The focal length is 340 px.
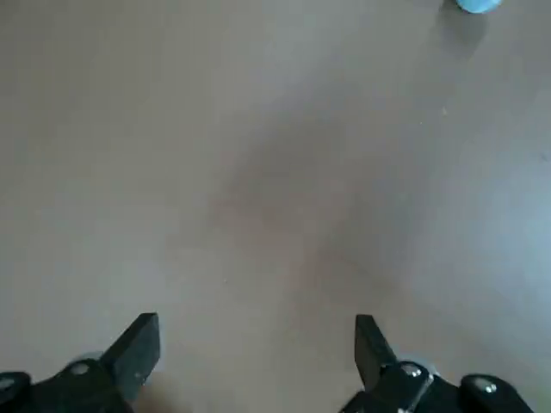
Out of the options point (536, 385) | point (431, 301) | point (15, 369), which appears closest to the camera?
point (15, 369)

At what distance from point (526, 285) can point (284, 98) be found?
0.447 metres

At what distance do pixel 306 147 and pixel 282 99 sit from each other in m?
0.068

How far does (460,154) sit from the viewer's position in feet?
1.542

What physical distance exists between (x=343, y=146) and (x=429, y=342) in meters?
0.297

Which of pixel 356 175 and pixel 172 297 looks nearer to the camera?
pixel 172 297

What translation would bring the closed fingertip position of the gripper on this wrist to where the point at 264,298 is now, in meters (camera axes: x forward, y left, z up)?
(0.264, 0.007, -0.059)

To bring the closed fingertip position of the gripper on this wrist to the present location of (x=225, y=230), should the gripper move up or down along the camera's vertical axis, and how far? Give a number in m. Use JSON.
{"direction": "up", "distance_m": 0.027}

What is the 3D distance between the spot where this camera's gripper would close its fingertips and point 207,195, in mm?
271

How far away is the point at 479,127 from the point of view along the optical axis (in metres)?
0.475

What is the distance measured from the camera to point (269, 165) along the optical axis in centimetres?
42.0

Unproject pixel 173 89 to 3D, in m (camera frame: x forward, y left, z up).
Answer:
(0.398, 0.124, 0.146)

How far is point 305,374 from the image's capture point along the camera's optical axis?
0.431 meters

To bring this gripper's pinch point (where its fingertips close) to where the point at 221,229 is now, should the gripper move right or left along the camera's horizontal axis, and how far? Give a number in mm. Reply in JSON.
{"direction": "left", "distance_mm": 59}

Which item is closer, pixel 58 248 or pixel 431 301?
pixel 58 248

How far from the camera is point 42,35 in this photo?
1.219 feet

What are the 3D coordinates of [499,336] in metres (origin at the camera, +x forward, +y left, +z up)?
(0.485, -0.326, -0.184)

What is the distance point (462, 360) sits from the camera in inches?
18.66

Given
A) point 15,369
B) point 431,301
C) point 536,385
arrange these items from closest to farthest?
point 15,369, point 431,301, point 536,385

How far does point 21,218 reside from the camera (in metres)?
0.368

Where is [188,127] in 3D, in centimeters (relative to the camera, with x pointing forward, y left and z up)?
(40.2, 10.7, 10.1)

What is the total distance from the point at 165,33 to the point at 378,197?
13.19 inches

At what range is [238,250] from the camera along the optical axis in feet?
1.358

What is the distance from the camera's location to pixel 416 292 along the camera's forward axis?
45.9 cm

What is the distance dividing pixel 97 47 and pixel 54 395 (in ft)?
1.331

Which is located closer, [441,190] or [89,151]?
[89,151]

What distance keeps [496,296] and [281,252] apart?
0.327 meters
